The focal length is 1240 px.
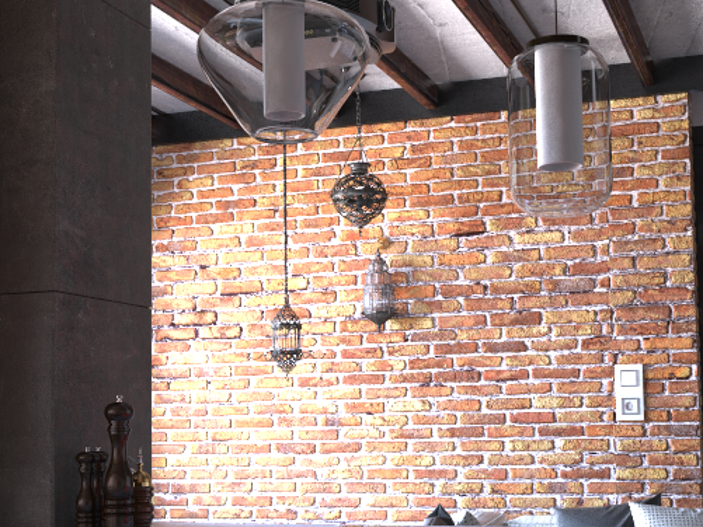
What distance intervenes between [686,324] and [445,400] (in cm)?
118

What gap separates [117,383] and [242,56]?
784 mm

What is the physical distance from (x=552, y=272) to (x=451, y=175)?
2.28 ft

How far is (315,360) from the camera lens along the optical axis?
622 centimetres

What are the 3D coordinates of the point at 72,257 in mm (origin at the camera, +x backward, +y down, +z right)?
(-2628, -13, -588)

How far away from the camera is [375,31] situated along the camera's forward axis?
366 cm

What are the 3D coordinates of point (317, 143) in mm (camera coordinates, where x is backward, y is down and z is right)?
(-6356, -606, -171)

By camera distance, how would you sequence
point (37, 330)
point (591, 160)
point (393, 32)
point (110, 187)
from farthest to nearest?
1. point (393, 32)
2. point (110, 187)
3. point (37, 330)
4. point (591, 160)

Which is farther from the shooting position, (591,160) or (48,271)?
(48,271)

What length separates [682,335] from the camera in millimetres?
5630

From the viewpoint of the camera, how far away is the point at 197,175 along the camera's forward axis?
6571 millimetres

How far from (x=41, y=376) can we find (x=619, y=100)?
3938mm

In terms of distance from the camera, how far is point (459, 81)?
20.0 ft

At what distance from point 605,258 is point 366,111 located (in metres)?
1.40

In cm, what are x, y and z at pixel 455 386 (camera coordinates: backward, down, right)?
(-596, 59, 50)

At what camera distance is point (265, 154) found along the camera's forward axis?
21.1 ft

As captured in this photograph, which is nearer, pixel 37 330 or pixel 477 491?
pixel 37 330

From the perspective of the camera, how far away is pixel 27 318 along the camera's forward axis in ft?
8.45

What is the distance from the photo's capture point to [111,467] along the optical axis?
2460mm

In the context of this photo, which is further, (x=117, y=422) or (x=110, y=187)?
(x=110, y=187)

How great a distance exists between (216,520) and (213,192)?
5.57ft

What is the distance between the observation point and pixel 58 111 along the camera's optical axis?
2618mm

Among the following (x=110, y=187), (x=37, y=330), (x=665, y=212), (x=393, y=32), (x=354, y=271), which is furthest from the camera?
(x=354, y=271)
